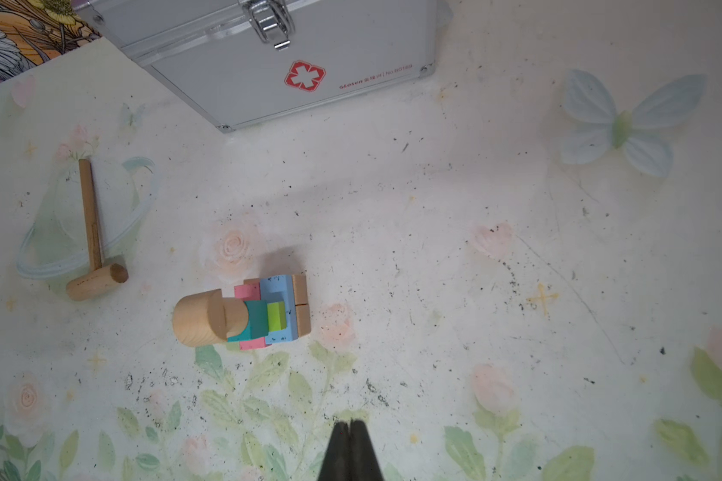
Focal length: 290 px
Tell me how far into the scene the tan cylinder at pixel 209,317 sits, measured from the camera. 19.4 cm
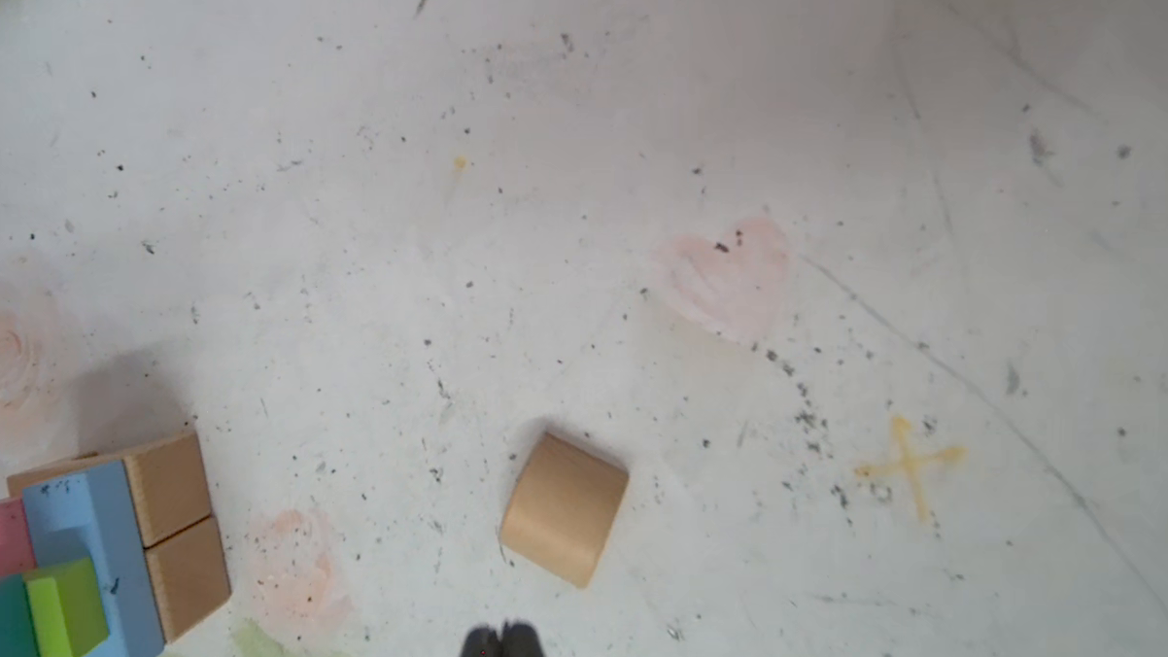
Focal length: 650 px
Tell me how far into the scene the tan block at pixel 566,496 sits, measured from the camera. 18.7 cm
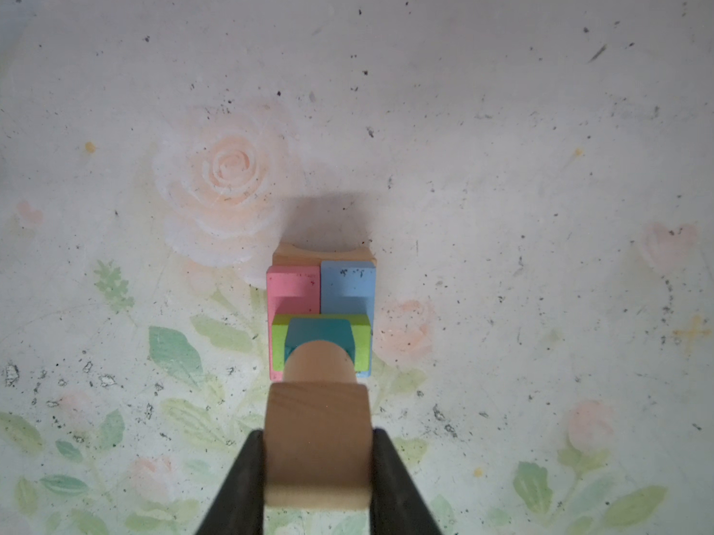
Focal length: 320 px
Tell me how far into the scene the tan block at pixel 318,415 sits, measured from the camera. 9.0 cm
